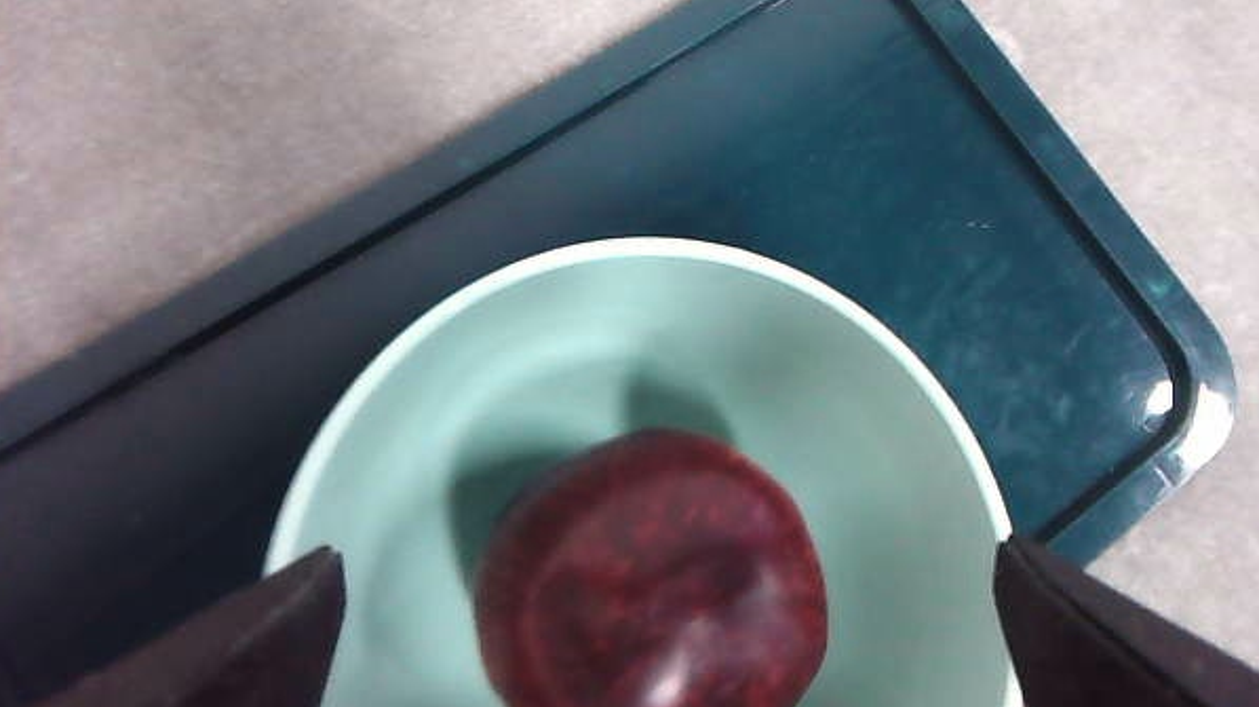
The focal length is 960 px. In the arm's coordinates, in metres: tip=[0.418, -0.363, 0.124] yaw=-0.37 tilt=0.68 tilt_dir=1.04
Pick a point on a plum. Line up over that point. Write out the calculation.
Plum: at (652, 617)
Going straight down, the gripper lands at: (655, 583)
Gap right in the picture ~ 0.000 m
Gap up in the picture ~ -0.005 m
Picture right, in the arm's axes = (cos(yaw), sin(yaw)) = (cos(-0.37), sin(-0.37)) = (0.932, -0.362)
Picture up, in the arm's axes = (-sin(yaw), cos(yaw)) = (0.362, 0.932)
Move = gap right * picture right + gap up * picture up = 0.000 * (0.932, -0.362) + (-0.005) * (0.362, 0.932) = (-0.002, -0.005) m
Goal = tip + move = (0.418, -0.363) + (-0.002, -0.005) = (0.416, -0.368) m
Distance to move = sqrt((-0.002)**2 + (-0.005)**2) = 0.005 m
Lined up to begin with (within 0.02 m)? 0.005 < 0.02, so yes
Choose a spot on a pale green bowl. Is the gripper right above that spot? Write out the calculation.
Pale green bowl: at (869, 442)
Going straight down, the gripper lands at: (655, 583)
Gap right in the picture ~ 0.042 m
Gap up in the picture ~ 0.027 m
Picture right, in the arm's axes = (cos(yaw), sin(yaw)) = (cos(-0.37), sin(-0.37)) = (0.932, -0.362)
Picture up, in the arm's axes = (-sin(yaw), cos(yaw)) = (0.362, 0.932)
Move = gap right * picture right + gap up * picture up = 0.042 * (0.932, -0.362) + 0.027 * (0.362, 0.932) = (0.049, 0.010) m
Goal = tip + move = (0.418, -0.363) + (0.049, 0.010) = (0.467, -0.353) m
Distance to move = sqrt(0.049**2 + 0.010**2) = 0.050 m
Lined up (within 0.02 m)? 0.050 >= 0.02, so no
